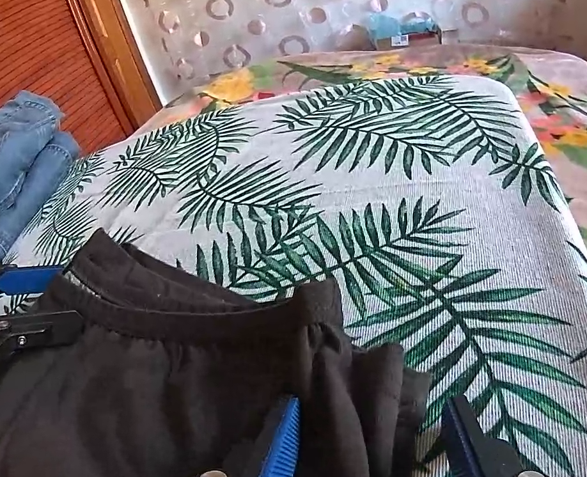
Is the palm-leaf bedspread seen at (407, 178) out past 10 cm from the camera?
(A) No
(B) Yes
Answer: B
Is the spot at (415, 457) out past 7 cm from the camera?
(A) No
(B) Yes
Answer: B
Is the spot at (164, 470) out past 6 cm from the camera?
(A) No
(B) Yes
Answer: B
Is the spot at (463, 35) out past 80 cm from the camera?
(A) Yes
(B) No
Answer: A
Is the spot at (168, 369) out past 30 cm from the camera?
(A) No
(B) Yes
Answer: A
